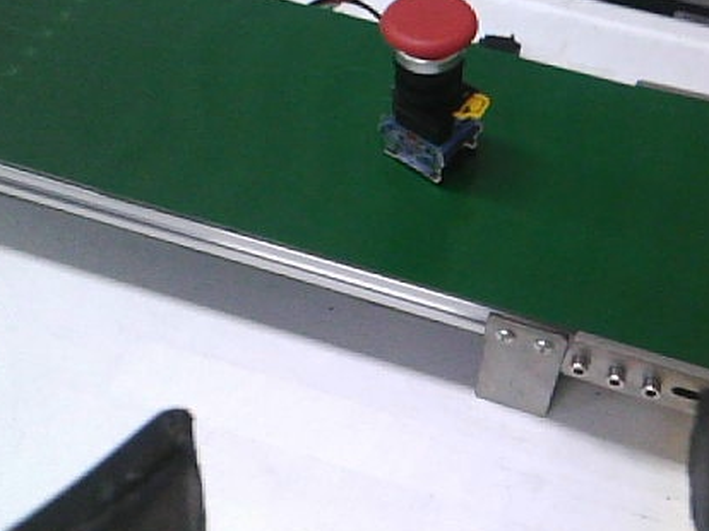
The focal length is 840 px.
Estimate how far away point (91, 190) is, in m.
0.362
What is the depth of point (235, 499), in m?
0.354
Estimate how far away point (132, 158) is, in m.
0.373
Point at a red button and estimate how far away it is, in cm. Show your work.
Location: (427, 23)
Edge pixels: (381, 25), (476, 25)
Size in the image = 476 - 381 = 95 px
Physical size: about 3.7 cm
Depth = focal length * physical size / size in the image = 840 * 3.7 / 95 = 32.7 cm
